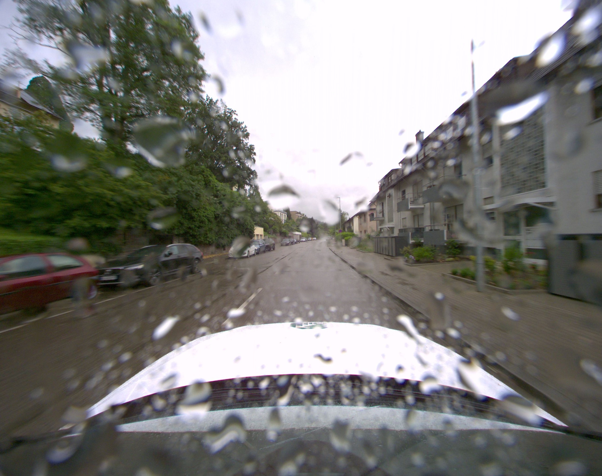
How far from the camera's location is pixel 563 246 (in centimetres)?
486

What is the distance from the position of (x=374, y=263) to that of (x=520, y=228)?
6184mm

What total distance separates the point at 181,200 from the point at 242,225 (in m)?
14.8

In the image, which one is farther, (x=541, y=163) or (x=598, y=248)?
(x=541, y=163)

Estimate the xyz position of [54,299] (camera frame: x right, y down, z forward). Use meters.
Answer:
(-5.90, 1.45, 5.30)

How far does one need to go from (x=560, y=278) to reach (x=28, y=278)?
11962mm

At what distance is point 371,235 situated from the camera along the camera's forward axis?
31.9 metres

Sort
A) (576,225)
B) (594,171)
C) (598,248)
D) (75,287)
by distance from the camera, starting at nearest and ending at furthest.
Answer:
(598,248)
(75,287)
(594,171)
(576,225)

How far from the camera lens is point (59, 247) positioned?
8.50 m

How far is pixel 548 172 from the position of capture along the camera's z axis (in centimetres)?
805

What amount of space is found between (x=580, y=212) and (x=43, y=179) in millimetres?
18997

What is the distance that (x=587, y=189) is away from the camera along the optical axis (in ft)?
24.4

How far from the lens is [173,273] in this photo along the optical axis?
9.27 meters

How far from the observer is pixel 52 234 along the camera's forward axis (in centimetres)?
939

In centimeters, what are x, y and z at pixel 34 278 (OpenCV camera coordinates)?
(-625, 95, 521)

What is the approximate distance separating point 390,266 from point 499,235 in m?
5.07

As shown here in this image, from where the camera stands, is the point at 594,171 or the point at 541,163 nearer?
the point at 594,171

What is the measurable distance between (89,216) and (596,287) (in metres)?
15.5

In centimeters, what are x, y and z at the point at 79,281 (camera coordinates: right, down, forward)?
(-591, 116, 589)

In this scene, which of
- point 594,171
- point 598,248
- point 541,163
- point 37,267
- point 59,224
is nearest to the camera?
point 598,248

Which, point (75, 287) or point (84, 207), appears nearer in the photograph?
point (75, 287)

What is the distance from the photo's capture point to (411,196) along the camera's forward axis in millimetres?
21203

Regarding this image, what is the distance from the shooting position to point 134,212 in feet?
34.6
